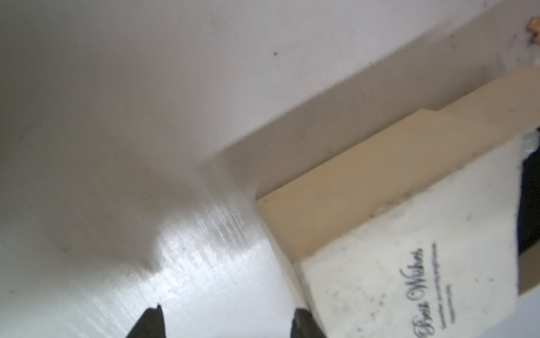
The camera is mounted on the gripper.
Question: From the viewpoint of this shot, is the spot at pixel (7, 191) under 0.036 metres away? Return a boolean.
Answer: False

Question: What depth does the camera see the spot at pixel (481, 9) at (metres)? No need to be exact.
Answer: 0.12 metres

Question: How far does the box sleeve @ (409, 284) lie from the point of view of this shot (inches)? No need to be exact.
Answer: 4 inches

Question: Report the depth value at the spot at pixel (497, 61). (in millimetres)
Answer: 129 millimetres

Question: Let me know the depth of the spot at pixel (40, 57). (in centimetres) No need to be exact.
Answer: 7 centimetres

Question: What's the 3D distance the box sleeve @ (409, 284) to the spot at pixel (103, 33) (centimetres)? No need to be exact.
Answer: 12 centimetres

